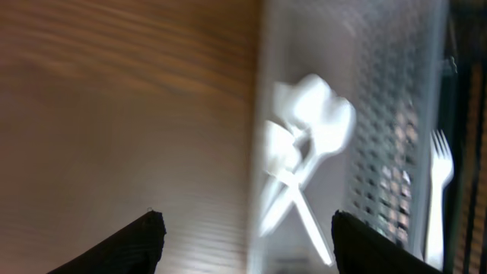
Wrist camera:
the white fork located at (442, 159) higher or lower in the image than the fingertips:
higher
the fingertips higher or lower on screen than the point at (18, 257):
higher
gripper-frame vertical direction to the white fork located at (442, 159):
down
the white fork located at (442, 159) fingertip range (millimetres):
291
